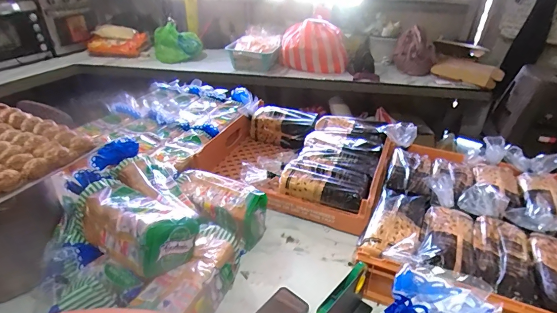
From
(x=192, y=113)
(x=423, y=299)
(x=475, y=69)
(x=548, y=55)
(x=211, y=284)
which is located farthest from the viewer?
(x=548, y=55)

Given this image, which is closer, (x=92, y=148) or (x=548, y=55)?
(x=92, y=148)

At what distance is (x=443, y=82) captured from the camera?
2.062 meters

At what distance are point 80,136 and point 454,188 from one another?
92.2cm

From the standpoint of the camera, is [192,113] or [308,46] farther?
[308,46]

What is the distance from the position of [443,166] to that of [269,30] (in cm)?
218.2

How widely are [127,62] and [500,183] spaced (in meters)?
2.499

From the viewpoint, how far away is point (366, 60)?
2411 mm

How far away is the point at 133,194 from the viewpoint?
0.794m

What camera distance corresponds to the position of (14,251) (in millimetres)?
678

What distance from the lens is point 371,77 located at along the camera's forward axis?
7.777 feet

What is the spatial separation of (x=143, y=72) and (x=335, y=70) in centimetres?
130.7

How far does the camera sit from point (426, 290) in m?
0.315

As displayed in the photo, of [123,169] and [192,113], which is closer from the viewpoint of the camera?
[123,169]

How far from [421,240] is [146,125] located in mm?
931

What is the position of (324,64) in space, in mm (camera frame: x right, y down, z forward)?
(303, -610, 2211)

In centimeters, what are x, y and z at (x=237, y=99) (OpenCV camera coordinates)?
(-17.0, -23.5, 138.9)

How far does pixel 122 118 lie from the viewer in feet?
4.053

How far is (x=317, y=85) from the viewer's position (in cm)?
229.2

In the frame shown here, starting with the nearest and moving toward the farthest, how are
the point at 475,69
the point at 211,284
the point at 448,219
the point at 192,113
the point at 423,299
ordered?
the point at 423,299
the point at 211,284
the point at 448,219
the point at 192,113
the point at 475,69

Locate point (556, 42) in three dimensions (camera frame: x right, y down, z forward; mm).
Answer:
(1825, -748, 2192)

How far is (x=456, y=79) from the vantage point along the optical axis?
2.032 m

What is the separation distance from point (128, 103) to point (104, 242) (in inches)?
30.75
